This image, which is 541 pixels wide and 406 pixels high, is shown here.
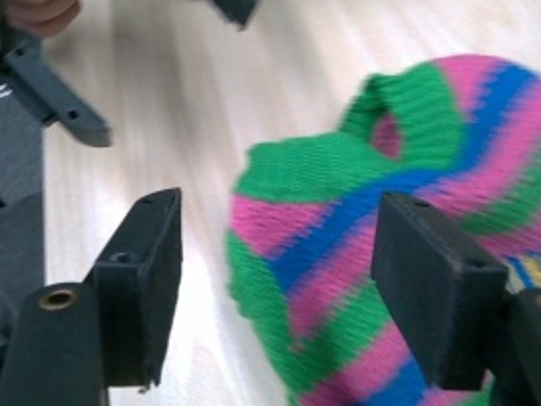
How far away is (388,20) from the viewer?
0.238 m

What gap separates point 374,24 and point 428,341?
202 mm

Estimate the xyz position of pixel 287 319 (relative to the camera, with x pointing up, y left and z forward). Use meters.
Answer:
(-0.039, -0.005, 0.149)

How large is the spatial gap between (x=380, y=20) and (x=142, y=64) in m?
0.140

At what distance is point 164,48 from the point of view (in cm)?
25.7

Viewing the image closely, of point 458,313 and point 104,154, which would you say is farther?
point 104,154

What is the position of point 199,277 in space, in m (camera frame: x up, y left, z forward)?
(-0.033, 0.032, 0.194)

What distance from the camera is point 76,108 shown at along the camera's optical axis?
0.141 meters

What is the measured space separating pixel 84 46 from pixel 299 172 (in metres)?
0.193

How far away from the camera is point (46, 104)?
14.1 centimetres

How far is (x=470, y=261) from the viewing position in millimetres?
73

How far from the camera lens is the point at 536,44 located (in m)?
0.217

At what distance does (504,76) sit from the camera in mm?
165

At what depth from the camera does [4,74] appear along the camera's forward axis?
14.2 cm

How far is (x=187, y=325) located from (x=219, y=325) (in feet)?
0.046

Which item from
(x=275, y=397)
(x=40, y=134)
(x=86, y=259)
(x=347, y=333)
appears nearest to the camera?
(x=347, y=333)

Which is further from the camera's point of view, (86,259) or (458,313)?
(86,259)

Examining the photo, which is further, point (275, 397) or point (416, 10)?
point (416, 10)

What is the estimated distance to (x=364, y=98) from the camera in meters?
0.189

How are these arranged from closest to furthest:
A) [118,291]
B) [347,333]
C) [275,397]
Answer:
1. [118,291]
2. [347,333]
3. [275,397]

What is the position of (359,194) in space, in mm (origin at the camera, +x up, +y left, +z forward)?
(3, -30, 150)

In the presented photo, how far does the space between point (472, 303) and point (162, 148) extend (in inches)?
7.23

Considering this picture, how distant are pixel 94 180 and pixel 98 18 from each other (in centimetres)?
12.6
